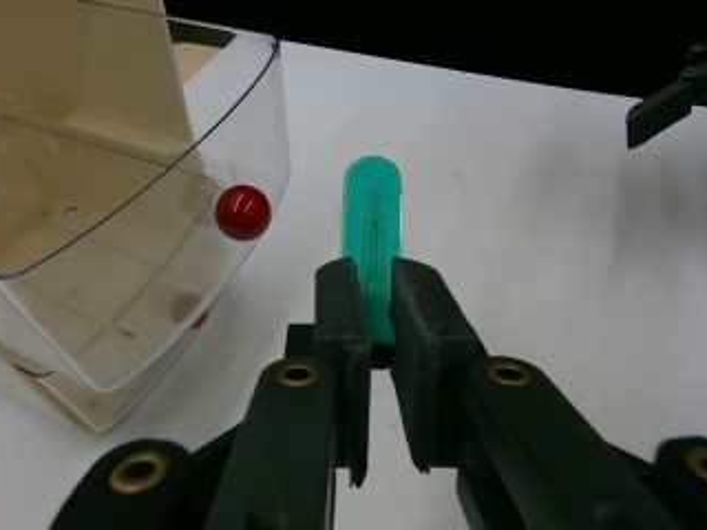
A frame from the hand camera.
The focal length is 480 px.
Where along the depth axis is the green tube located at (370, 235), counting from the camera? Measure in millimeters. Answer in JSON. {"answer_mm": 117}
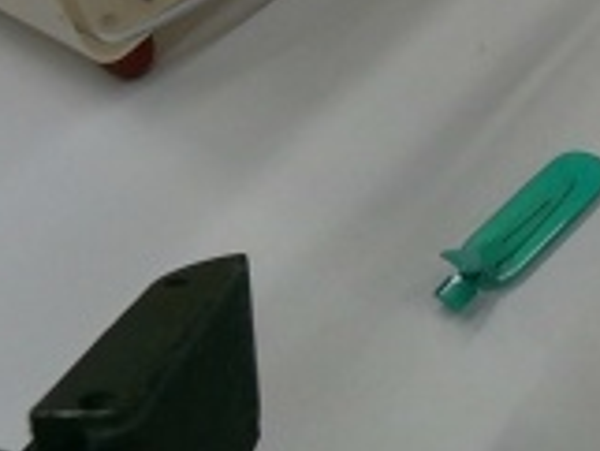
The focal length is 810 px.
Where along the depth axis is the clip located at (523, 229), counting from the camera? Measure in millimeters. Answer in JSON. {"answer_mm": 185}
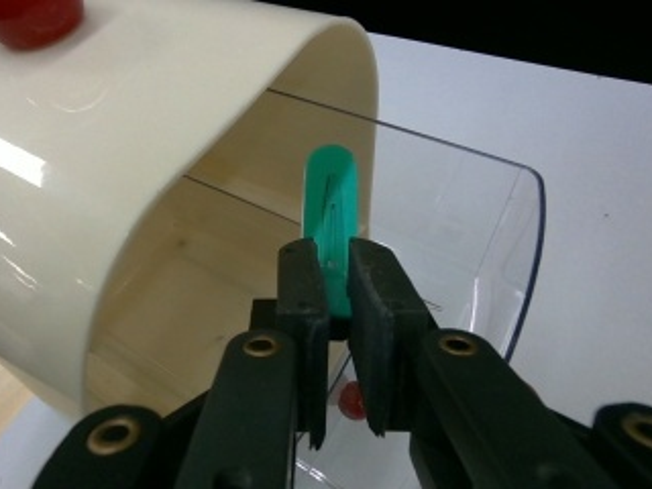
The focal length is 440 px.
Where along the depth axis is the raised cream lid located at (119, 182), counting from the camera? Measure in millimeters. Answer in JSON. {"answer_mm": 75}
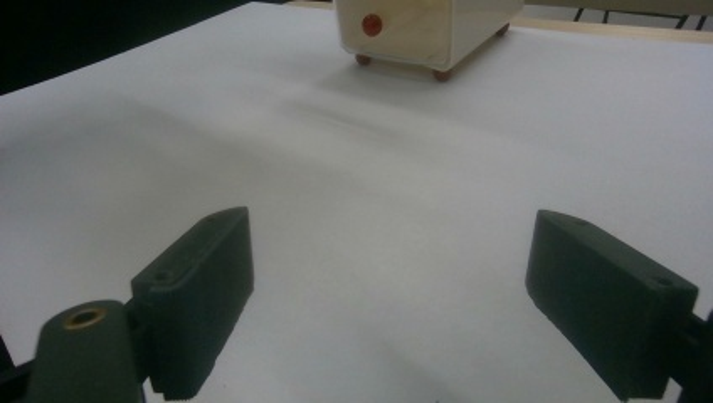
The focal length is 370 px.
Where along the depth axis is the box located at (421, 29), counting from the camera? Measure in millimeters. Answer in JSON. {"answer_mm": 317}
